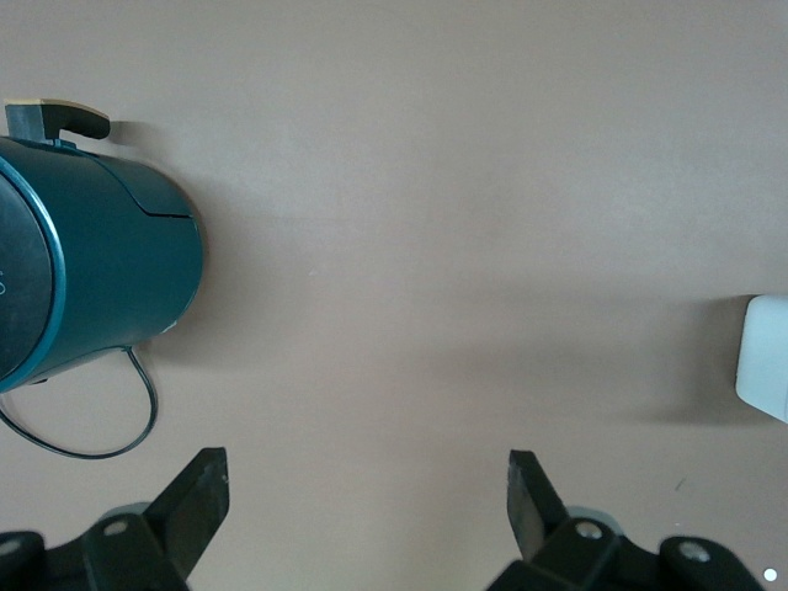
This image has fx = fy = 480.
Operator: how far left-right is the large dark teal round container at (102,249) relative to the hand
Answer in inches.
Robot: 9.4 inches left.
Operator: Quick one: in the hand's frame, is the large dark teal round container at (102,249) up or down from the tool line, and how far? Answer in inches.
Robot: 3.3 inches up.
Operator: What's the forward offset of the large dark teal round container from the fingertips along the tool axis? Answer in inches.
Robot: 9.6 inches.
